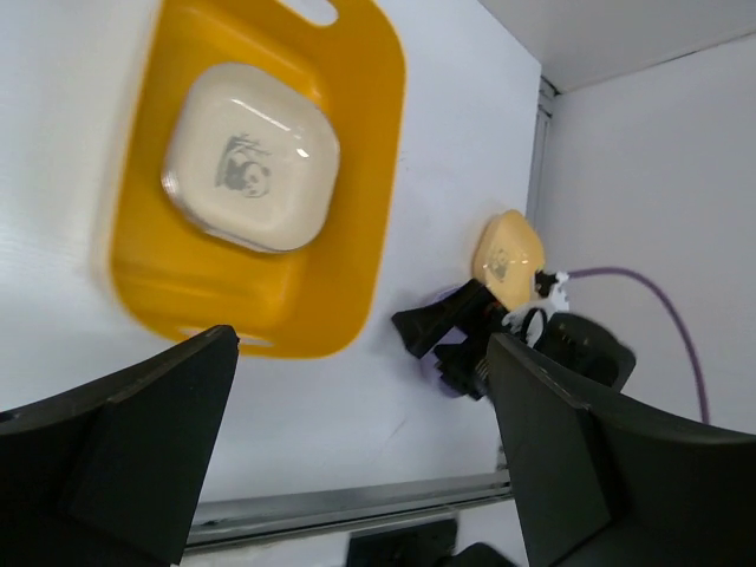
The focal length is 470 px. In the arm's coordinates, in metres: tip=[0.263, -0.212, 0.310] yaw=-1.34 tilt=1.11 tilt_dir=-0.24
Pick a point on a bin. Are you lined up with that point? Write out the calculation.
Bin: pixel (354, 214)
Spot straight below the gripper: (117, 317)
Gap right in the picture ≈ 0.179 m
Gap up in the picture ≈ 0.097 m
Picture right, in the arm's axes = (cos(yaw), sin(yaw)) = (cos(-1.34), sin(-1.34)) = (0.229, -0.973)
Picture up, in the arm's axes = (-sin(yaw), cos(yaw)) = (0.973, 0.229)
Move = gap right * picture right + gap up * picture up = 0.179 * (0.229, -0.973) + 0.097 * (0.973, 0.229) = (0.135, -0.152) m
Goal = tip + move = (0.263, -0.212) + (0.135, -0.152) = (0.398, -0.364) m
Distance to move = sqrt(0.135^2 + (-0.152)^2) = 0.203 m
Lined up (within 0.02 m)? 0.203 >= 0.02, so no
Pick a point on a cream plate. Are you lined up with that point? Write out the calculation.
Cream plate: pixel (251, 157)
Spot straight below the gripper: (117, 317)
Gap right in the picture ≈ 0.099 m
Gap up in the picture ≈ 0.144 m
Picture right, in the arm's axes = (cos(yaw), sin(yaw)) = (cos(-1.34), sin(-1.34)) = (0.229, -0.973)
Picture up, in the arm's axes = (-sin(yaw), cos(yaw)) = (0.973, 0.229)
Move = gap right * picture right + gap up * picture up = 0.099 * (0.229, -0.973) + 0.144 * (0.973, 0.229) = (0.163, -0.063) m
Goal = tip + move = (0.263, -0.212) + (0.163, -0.063) = (0.426, -0.275) m
Distance to move = sqrt(0.163^2 + (-0.063)^2) = 0.175 m
Lined up (within 0.02 m)? 0.175 >= 0.02, so no
